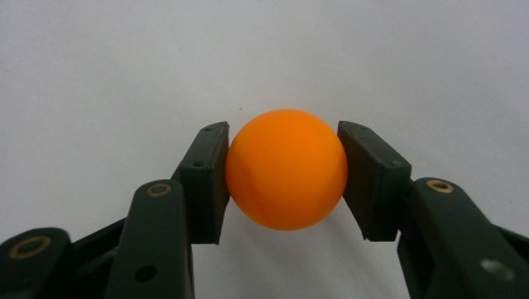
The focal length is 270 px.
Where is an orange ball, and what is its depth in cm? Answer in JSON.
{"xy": [287, 160], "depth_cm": 8.5}
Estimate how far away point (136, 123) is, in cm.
14.0
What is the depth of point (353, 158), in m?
0.091
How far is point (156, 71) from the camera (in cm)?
14.3
